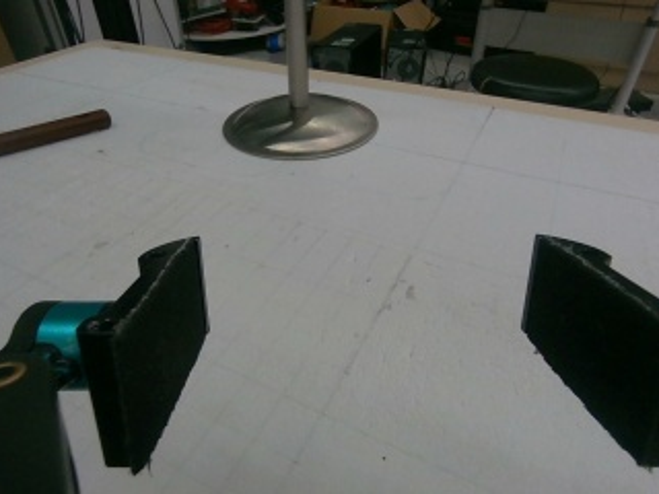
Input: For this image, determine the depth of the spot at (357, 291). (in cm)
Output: 25.5 centimeters
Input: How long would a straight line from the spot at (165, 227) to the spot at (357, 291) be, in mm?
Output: 142 millimeters
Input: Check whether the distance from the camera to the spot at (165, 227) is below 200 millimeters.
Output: no
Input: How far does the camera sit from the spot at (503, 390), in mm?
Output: 205 millimeters
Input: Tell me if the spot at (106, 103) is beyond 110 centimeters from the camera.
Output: no
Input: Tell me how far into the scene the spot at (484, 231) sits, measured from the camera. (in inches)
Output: 11.7 inches
